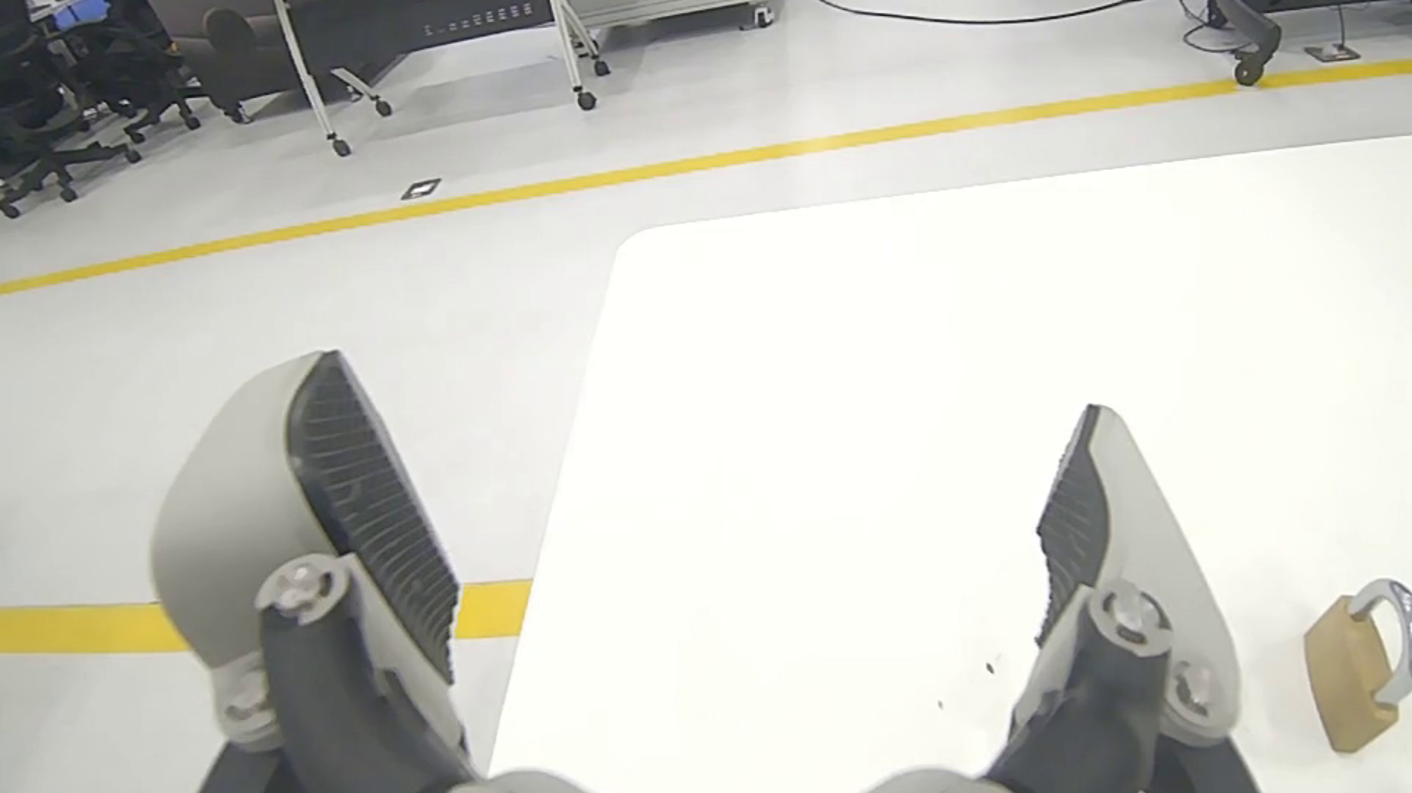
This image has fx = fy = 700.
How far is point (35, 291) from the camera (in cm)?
238.0
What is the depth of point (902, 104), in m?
2.277
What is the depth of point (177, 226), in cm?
257.7
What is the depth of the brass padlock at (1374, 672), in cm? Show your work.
Physical size: about 4.1 cm
Edges: (1350, 599), (1392, 724)
Size in the image = sqrt((1392 - 1350)^2 + (724 - 599)^2) = 132 px
Distance from the camera = focal length * physical size / size in the image = 700 * 4.1 / 132 = 21.7 cm
